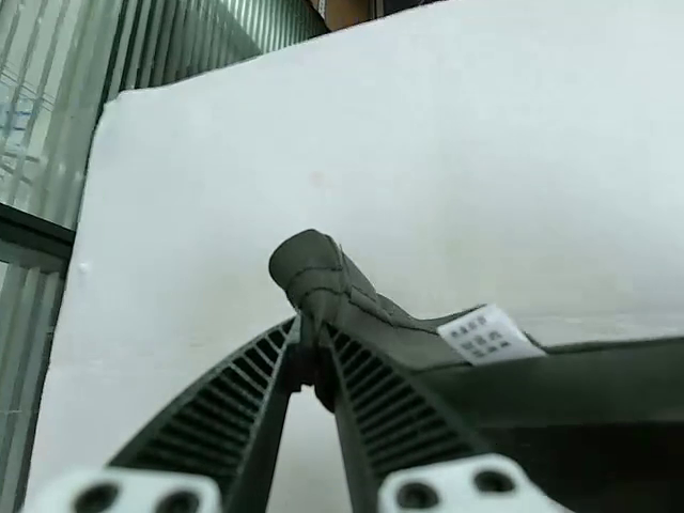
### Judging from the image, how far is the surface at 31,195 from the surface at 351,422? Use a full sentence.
The Euclidean distance from the surface at 31,195 to the surface at 351,422 measures 629 mm.

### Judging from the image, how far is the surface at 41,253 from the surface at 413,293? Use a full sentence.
The Euclidean distance from the surface at 41,253 to the surface at 413,293 measures 453 mm.

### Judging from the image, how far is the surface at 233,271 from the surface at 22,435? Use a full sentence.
The Euclidean distance from the surface at 233,271 to the surface at 22,435 measures 334 mm.

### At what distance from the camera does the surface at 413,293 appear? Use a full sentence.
Along the camera's viewing axis, the surface at 413,293 is 368 mm out.

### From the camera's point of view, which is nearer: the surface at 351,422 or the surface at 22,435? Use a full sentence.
Of the surface at 351,422 and the surface at 22,435, nearest the camera position is the surface at 351,422.

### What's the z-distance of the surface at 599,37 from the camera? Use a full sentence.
In this image, the depth of the surface at 599,37 is roughly 374 mm.

